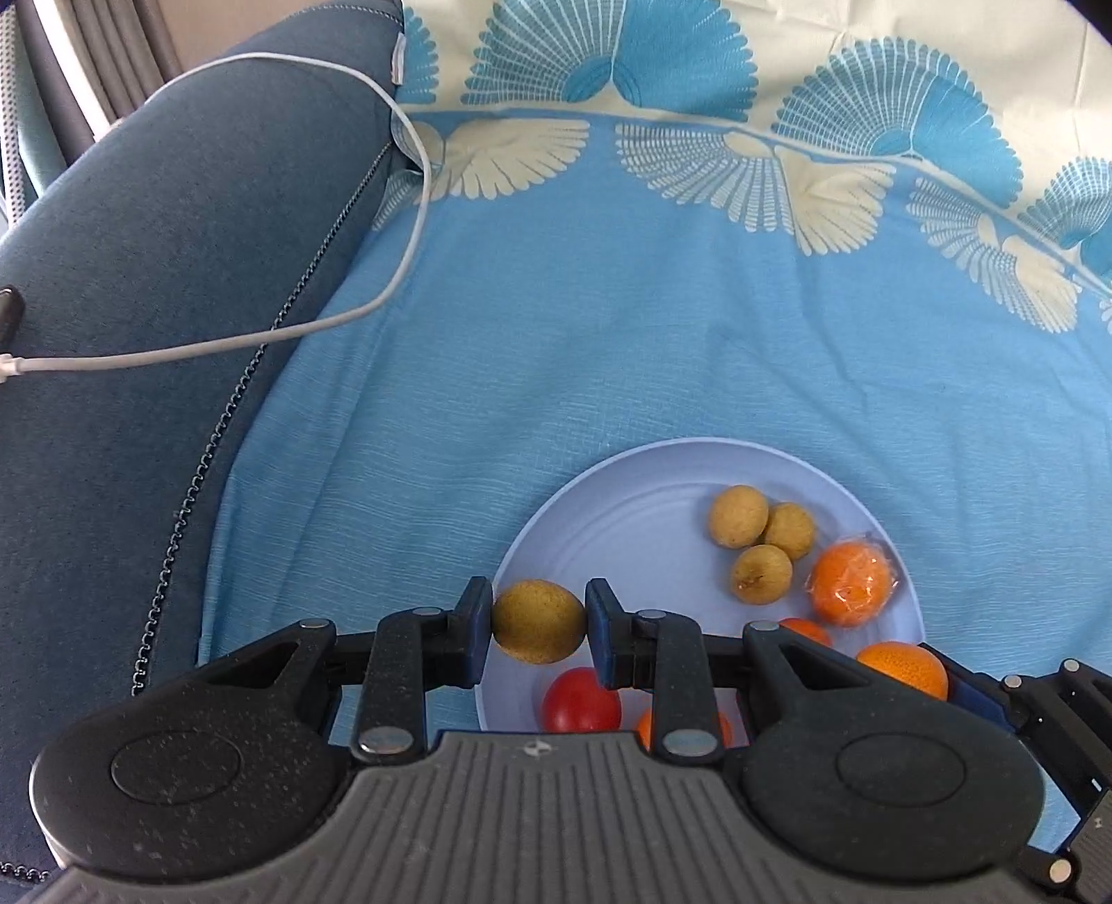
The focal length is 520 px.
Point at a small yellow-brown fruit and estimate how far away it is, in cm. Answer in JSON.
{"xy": [538, 623], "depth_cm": 13.0}
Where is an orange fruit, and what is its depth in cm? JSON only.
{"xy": [851, 582], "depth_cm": 17.8}
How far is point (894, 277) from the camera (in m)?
0.30
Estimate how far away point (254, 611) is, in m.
0.21
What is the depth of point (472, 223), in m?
0.33
